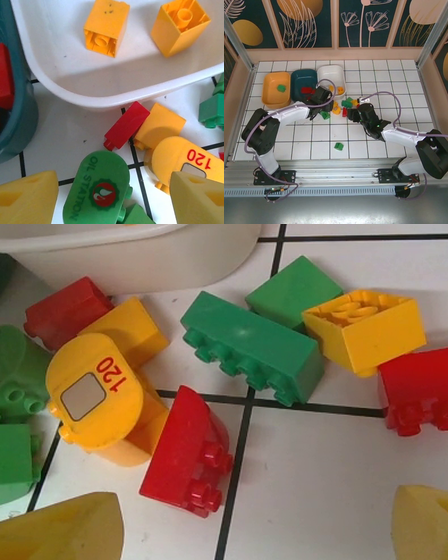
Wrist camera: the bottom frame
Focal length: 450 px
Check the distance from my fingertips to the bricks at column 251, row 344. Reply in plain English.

The gap from the gripper tips to the bricks at column 251, row 344 is around 107 mm.

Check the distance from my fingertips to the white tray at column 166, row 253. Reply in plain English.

The gap from the gripper tips to the white tray at column 166, row 253 is around 152 mm.

